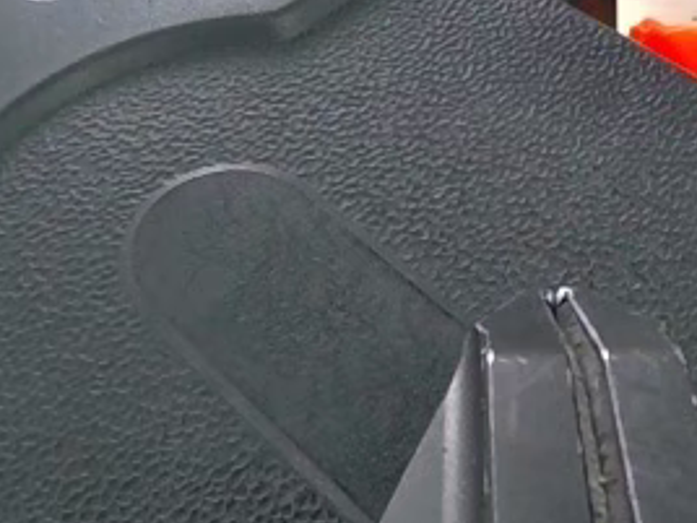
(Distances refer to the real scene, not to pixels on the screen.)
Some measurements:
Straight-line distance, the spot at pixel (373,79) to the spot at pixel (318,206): 2.1 centimetres.
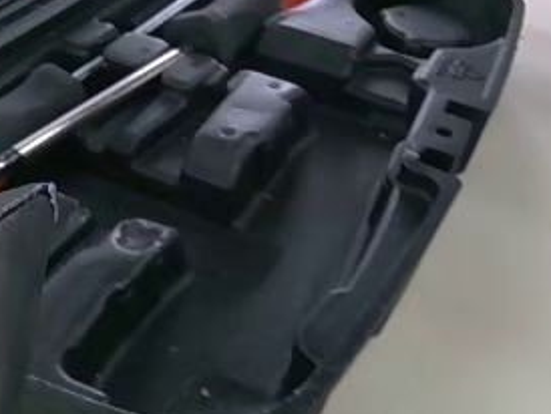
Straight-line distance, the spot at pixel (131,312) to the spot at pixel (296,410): 5.0 centimetres.
